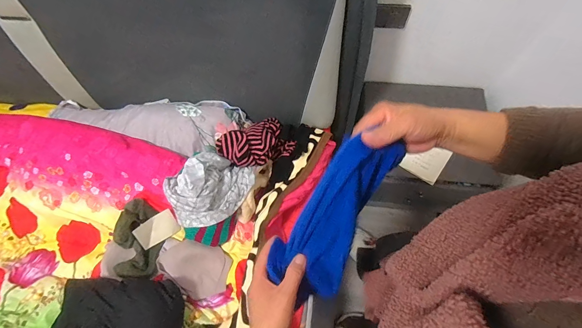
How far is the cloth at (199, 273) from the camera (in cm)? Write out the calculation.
Opposite edges: (156, 264), (231, 264)
True size ≈ 21.3 cm
Apparent size = 231 - 156 = 75 px
Focal length ≈ 290 px
Distance = focal length · true size / apparent size = 290 · 21.3 / 75 = 82.4 cm
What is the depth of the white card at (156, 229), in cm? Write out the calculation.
Opposite edges: (137, 241), (175, 218)
True size ≈ 12.6 cm
Apparent size = √((175 - 137)² + (241 - 218)²) = 44 px
Distance = focal length · true size / apparent size = 290 · 12.6 / 44 = 83.0 cm
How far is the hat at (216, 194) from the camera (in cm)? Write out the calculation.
Opposite edges: (163, 183), (255, 182)
True size ≈ 24.9 cm
Apparent size = √((255 - 163)² + (183 - 182)²) = 92 px
Distance = focal length · true size / apparent size = 290 · 24.9 / 92 = 78.5 cm
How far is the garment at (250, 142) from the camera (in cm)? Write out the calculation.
Opposite edges: (215, 148), (282, 127)
True size ≈ 21.7 cm
Apparent size = √((282 - 215)² + (148 - 127)²) = 70 px
Distance = focal length · true size / apparent size = 290 · 21.7 / 70 = 89.9 cm
